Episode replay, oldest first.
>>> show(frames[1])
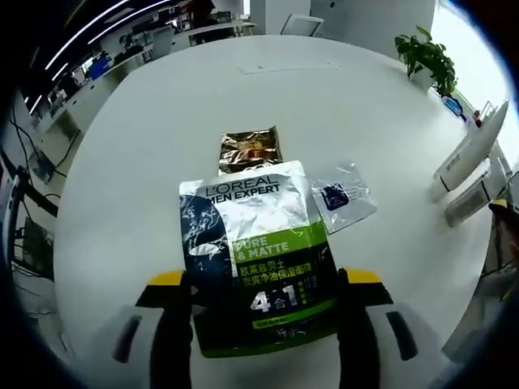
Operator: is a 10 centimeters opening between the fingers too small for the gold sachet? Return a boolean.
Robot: false
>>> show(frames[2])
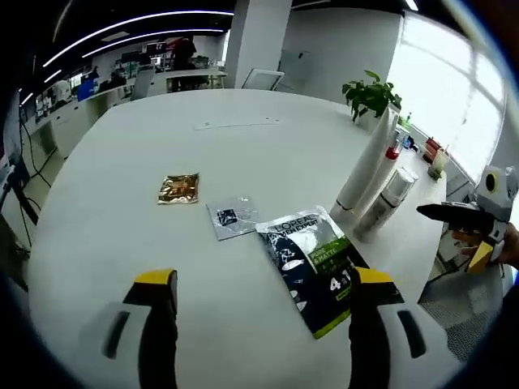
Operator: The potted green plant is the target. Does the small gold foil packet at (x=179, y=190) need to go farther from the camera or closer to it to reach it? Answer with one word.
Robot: farther
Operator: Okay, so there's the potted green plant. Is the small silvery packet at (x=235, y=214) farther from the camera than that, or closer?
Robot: closer
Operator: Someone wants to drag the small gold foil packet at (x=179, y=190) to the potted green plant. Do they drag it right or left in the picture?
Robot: right
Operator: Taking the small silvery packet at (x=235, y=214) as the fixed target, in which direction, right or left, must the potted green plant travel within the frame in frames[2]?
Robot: left
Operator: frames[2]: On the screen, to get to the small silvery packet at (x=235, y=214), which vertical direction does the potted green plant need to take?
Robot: down
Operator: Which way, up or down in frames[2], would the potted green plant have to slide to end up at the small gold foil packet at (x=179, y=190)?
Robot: down
